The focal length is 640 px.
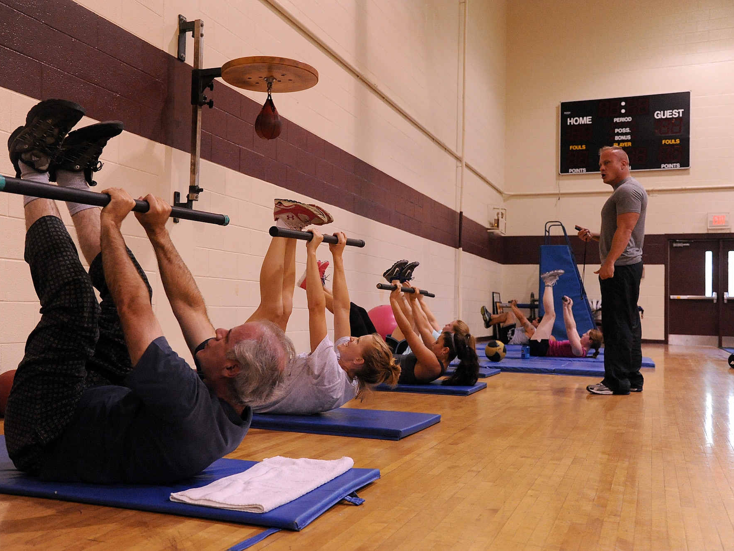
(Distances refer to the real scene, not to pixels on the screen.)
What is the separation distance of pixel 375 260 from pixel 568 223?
6.93 meters

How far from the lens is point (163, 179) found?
14.2 ft

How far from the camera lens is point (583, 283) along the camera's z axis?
40.6 ft

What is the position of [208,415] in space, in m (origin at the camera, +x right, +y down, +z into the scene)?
(-0.50, 0.44, 2.00)

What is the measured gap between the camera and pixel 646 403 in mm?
4724

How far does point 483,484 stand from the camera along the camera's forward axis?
2.44m

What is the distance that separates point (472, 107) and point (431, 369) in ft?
23.7

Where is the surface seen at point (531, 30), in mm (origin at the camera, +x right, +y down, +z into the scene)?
(3412, -5070, 13362)

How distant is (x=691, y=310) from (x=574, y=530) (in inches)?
463

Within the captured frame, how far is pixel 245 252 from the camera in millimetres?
5083

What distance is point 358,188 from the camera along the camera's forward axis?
22.8 feet

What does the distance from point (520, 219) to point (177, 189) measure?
10.1 m

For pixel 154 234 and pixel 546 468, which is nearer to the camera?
pixel 154 234

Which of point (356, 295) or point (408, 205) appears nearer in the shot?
point (356, 295)

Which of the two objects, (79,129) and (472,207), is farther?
(472,207)

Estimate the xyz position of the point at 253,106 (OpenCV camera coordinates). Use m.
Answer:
(-0.94, -1.39, 5.26)

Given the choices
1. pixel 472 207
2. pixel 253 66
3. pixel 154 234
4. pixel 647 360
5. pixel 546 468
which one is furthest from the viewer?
pixel 472 207

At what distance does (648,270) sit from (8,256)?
457 inches

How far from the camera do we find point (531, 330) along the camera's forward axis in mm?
9398

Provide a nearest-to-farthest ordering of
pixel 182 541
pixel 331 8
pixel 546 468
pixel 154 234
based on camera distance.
pixel 182 541
pixel 154 234
pixel 546 468
pixel 331 8

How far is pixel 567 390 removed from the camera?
17.9 feet

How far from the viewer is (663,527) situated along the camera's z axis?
1.98 m

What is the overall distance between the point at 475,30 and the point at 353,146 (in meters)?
5.64
